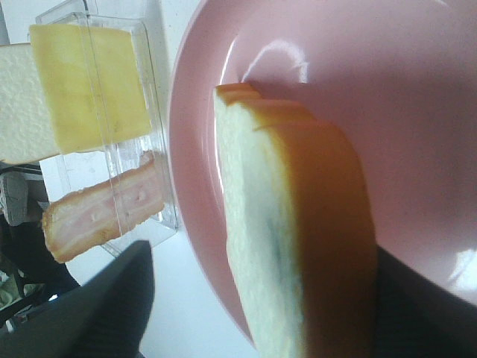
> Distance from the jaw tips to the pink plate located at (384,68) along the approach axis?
46mm more.
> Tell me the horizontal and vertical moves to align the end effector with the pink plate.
58mm to the right and 55mm up in the gripper frame.
